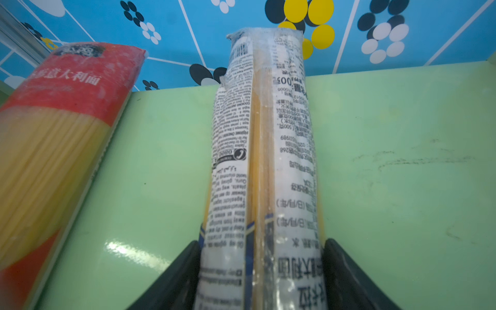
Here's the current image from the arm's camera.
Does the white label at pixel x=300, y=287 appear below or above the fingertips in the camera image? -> The white label at pixel x=300, y=287 appears below the fingertips in the camera image.
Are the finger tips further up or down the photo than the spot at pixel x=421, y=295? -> The finger tips are further up in the photo.
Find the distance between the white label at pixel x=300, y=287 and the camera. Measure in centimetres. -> 6.8 cm.
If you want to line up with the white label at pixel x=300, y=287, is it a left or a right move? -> Looks like right.
